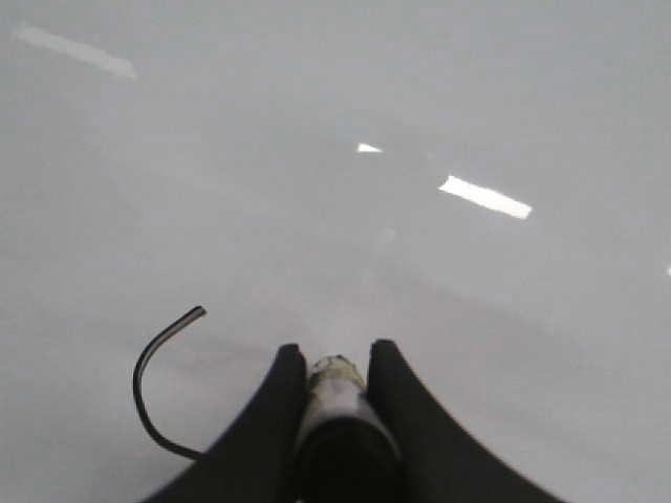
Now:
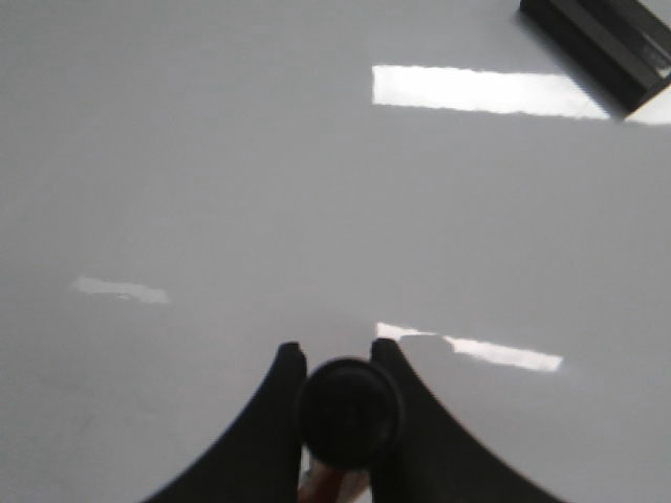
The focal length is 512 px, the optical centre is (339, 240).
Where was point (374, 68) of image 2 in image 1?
out of view
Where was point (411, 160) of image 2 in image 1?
out of view
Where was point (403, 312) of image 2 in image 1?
[523, 151]
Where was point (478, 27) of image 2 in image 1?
out of view
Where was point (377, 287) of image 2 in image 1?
[483, 88]
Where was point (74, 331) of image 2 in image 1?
out of view
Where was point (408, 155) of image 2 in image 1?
out of view
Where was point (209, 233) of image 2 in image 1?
out of view
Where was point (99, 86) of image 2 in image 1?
out of view
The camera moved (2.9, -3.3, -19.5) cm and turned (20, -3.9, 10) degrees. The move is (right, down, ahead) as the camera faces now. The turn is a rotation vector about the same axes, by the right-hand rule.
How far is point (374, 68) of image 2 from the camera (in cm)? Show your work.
Same point in image 1: out of view, so can't triangulate
Depth: about 39.9 cm
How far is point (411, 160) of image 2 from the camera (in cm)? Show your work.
Same point in image 1: out of view, so can't triangulate
Depth: about 38.3 cm
